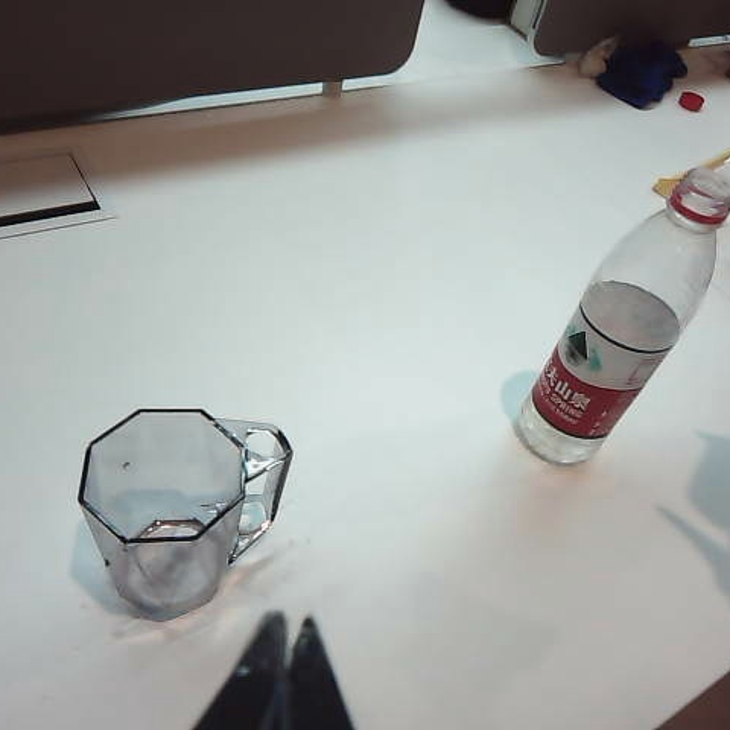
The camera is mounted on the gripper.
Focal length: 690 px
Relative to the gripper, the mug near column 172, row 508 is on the left.
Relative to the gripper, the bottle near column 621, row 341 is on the right.
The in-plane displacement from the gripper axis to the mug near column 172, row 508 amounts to 10.8 centimeters left and 20.2 centimeters down.
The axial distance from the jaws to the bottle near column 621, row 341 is 31.3 centimeters.
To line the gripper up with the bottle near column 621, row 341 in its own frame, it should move 16.5 centimeters right and 11.1 centimeters down.
